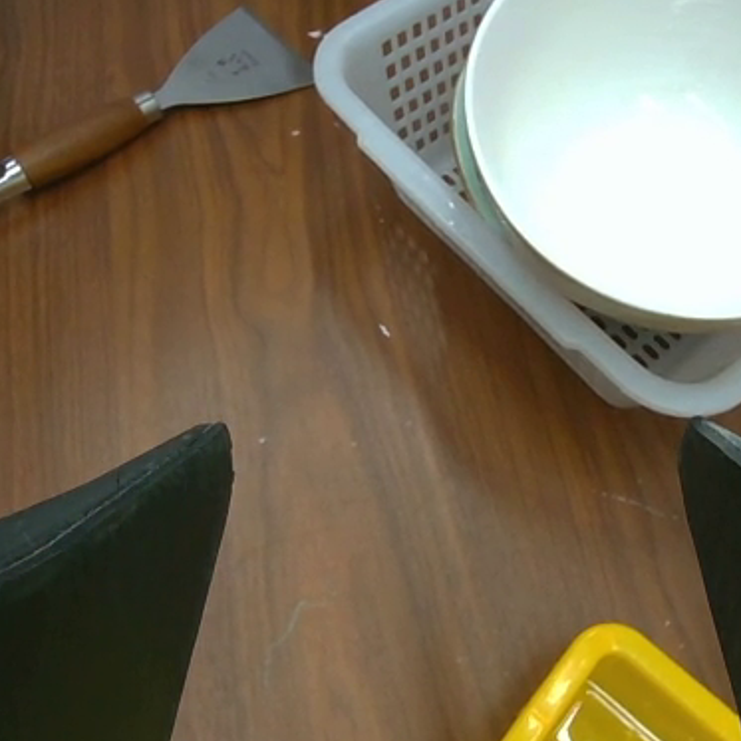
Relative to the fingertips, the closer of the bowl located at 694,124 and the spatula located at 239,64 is the bowl.
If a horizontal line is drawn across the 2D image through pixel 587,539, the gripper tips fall above it.
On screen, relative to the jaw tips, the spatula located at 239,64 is higher.
